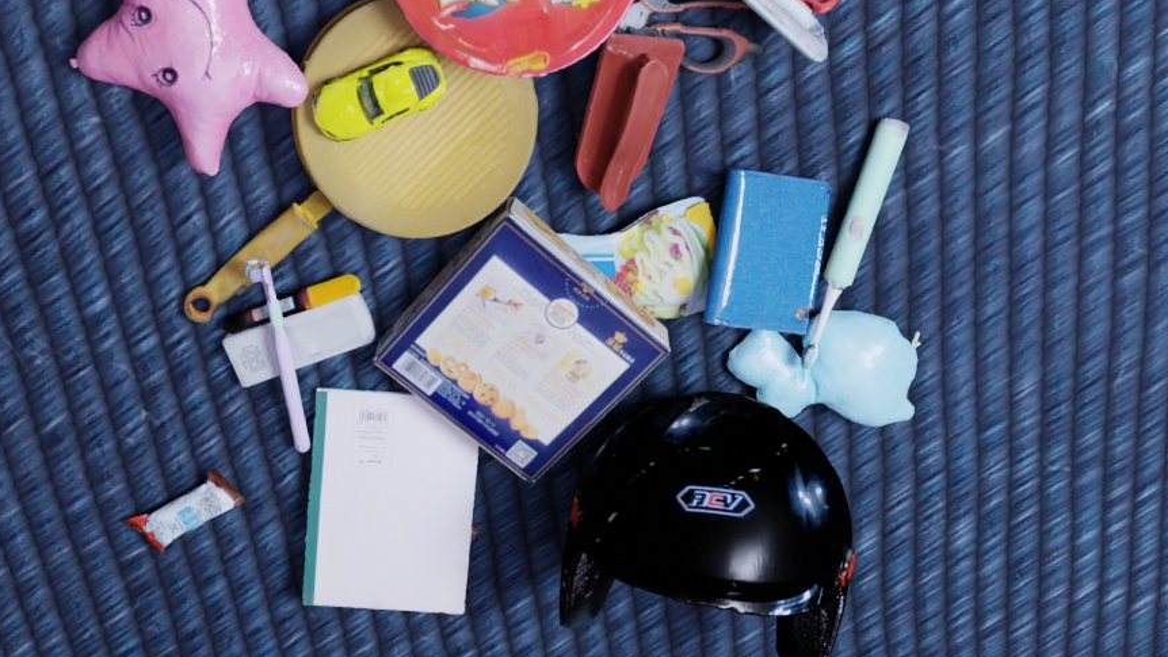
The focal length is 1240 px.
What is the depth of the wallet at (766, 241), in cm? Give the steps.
Edge pixels: (780, 175), (756, 329)
Actual span parallel to the image plane ≈ 13.2 cm
Span in pixels = √((780 − 756)² + (329 − 175)²) = 156 px
Distance from the camera = focal length × actual span ÷ span in pixels = 1240 × 13.2 ÷ 156 = 104.9 cm
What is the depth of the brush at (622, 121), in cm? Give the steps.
Edge pixels: (663, 36), (606, 209)
Actual span parallel to the image plane ≈ 14.4 cm
Span in pixels = √((663 − 606)² + (209 − 36)²) = 182 px
Distance from the camera = focal length × actual span ÷ span in pixels = 1240 × 14.4 ÷ 182 = 98.1 cm
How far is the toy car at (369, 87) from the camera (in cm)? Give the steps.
Edge pixels: (314, 121), (442, 67)
Actual span parallel to the image plane ≈ 10.5 cm
Span in pixels = √((442 − 314)² + (121 − 67)²) = 139 px
Distance from the camera = focal length × actual span ÷ span in pixels = 1240 × 10.5 ÷ 139 = 93.7 cm
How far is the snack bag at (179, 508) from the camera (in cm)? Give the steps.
Edge pixels: (144, 536), (231, 485)
Actual span parallel to the image plane ≈ 9.1 cm
Span in pixels = √((231 − 144)² + (536 − 485)²) = 101 px
Distance from the camera = focal length × actual span ÷ span in pixels = 1240 × 9.1 ÷ 101 = 111.7 cm
